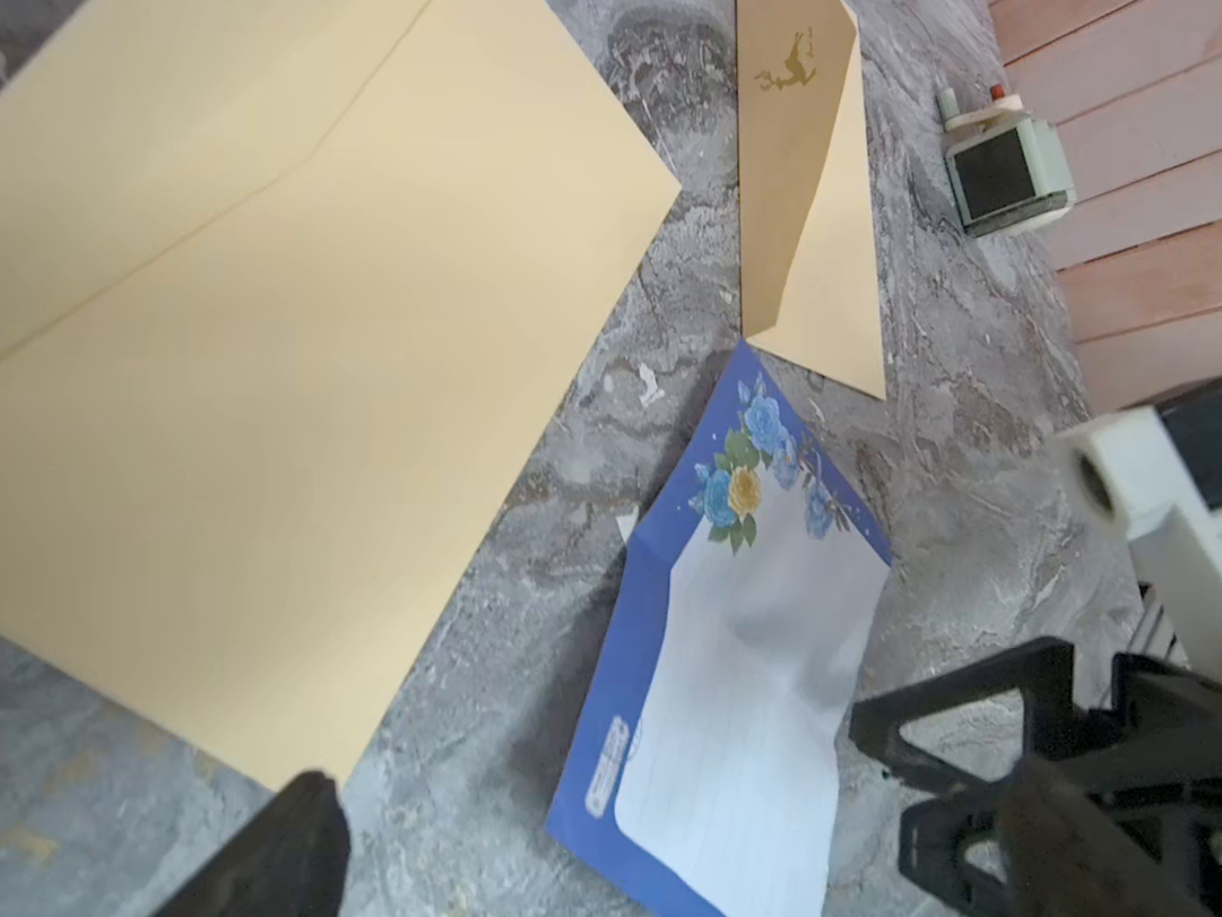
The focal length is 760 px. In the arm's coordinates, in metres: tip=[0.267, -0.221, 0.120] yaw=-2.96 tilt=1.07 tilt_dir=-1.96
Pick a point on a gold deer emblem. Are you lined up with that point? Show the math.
Gold deer emblem: at (793, 67)
Where the gripper would land if it went straight down: (332, 745)
Gap right in the image ~ 0.141 m
Gap up in the image ~ 0.234 m
Image right, in the arm's axes = (cos(yaw), sin(yaw)) = (cos(-2.96), sin(-2.96)) = (-0.984, -0.181)
Image up, in the arm's axes = (-sin(yaw), cos(yaw)) = (0.181, -0.984)
Move = gap right * image right + gap up * image up = 0.141 * (-0.984, -0.181) + 0.234 * (0.181, -0.984) = (-0.096, -0.256) m
New position = tip + move = (0.267, -0.221) + (-0.096, -0.256) = (0.171, -0.477) m
Distance to move = sqrt((-0.096)**2 + (-0.256)**2) = 0.273 m
Lined up (within 0.02 m)? 0.273 >= 0.02, so no
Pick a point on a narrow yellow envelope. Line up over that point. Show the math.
Narrow yellow envelope: at (802, 190)
Where the gripper would land if it went straight down: (332, 745)
Gap right in the image ~ 0.142 m
Gap up in the image ~ 0.178 m
Image right, in the arm's axes = (cos(yaw), sin(yaw)) = (cos(-2.96), sin(-2.96)) = (-0.984, -0.181)
Image up, in the arm's axes = (-sin(yaw), cos(yaw)) = (0.181, -0.984)
Move = gap right * image right + gap up * image up = 0.142 * (-0.984, -0.181) + 0.178 * (0.181, -0.984) = (-0.108, -0.201) m
New position = tip + move = (0.267, -0.221) + (-0.108, -0.201) = (0.159, -0.422) m
Distance to move = sqrt((-0.108)**2 + (-0.201)**2) = 0.228 m
Already lined up (within 0.02 m)? 0.228 >= 0.02, so no
